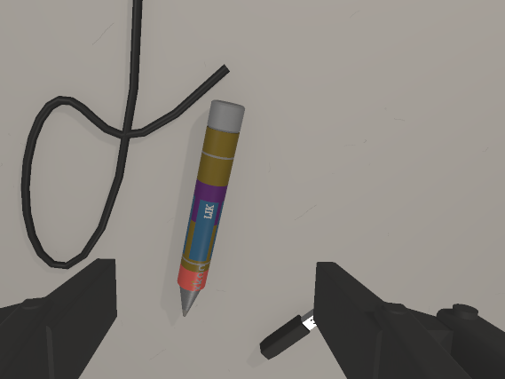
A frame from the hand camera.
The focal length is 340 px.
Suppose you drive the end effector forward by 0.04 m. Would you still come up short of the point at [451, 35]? yes
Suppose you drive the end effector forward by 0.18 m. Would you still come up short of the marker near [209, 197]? no
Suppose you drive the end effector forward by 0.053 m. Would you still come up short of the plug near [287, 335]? yes
